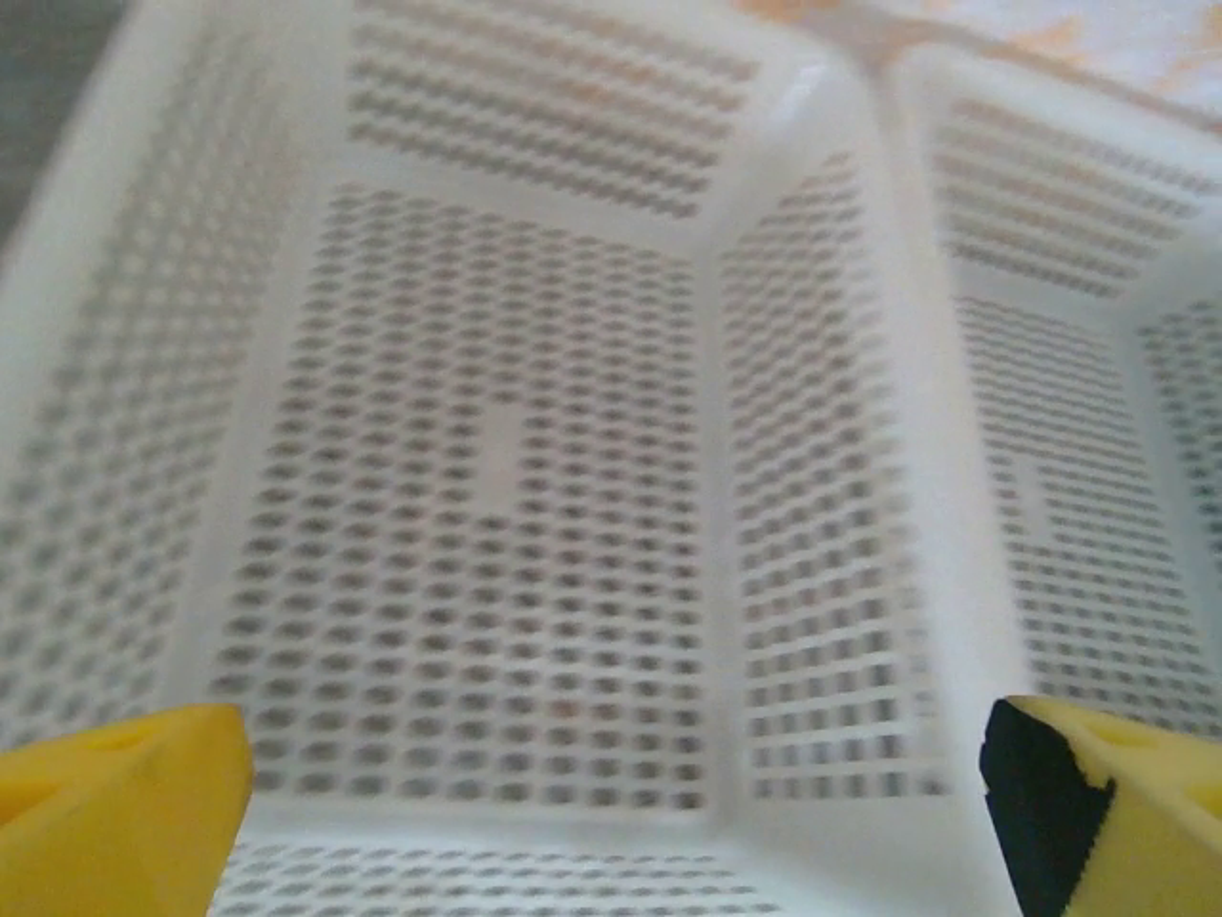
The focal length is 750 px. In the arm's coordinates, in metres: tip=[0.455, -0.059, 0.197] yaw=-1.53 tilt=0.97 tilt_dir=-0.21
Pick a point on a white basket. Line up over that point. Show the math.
White basket: pixel (489, 373)
Where the gripper would land: (437, 805)
Error right in the image ≈ 0.007 m
Error up in the image ≈ 0.165 m
Image right, in the arm's axes = (cos(yaw), sin(yaw)) = (cos(-1.53), sin(-1.53)) = (0.041, -0.999)
Image up, in the arm's axes = (-sin(yaw), cos(yaw)) = (0.999, 0.041)
Move = error right × image right + error up × image up = 0.007 × (0.041, -0.999) + 0.165 × (0.999, 0.041) = (0.165, 0.000) m
Target = tip + move = (0.455, -0.059) + (0.165, 0.000) = (0.620, -0.059) m
Distance to move = √(0.165² + 0.000²) = 0.165 m
Lined up before moving (within 0.02 m)? 0.165 ≥ 0.02, so no
